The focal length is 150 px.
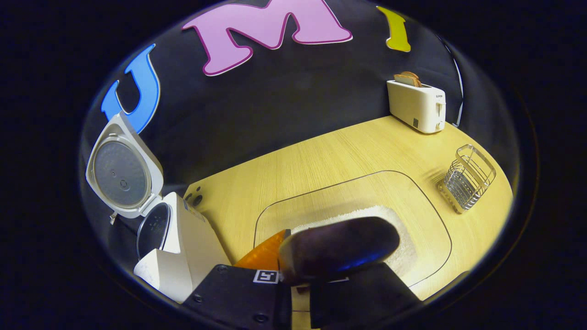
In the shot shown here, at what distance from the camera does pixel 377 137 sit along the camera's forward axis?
403mm

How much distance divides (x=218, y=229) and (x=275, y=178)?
8.83 inches

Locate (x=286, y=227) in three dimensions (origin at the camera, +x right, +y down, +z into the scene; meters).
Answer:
(-0.016, 0.132, 0.273)

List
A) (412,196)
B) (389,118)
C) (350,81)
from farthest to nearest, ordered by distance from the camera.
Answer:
1. (389,118)
2. (350,81)
3. (412,196)

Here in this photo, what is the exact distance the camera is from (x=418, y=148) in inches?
11.99

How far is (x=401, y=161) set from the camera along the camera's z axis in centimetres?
30.1

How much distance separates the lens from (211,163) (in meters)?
0.483

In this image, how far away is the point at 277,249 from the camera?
107 millimetres

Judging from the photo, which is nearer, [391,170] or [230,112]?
[391,170]

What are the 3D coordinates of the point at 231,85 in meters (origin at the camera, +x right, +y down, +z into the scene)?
(-0.159, -0.238, 0.289)

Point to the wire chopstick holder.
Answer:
(467, 176)

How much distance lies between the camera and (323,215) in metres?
0.272

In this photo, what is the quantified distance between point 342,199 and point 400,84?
470 mm

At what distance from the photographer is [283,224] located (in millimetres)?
283

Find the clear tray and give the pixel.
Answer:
(275,215)

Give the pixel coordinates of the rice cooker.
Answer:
[174, 238]

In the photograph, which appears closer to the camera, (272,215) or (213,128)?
(272,215)

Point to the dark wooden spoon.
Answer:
(339, 247)

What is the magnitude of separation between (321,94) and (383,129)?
24.9cm

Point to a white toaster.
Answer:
(417, 105)

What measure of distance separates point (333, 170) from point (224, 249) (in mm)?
340

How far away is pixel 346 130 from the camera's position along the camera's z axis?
48.5 cm
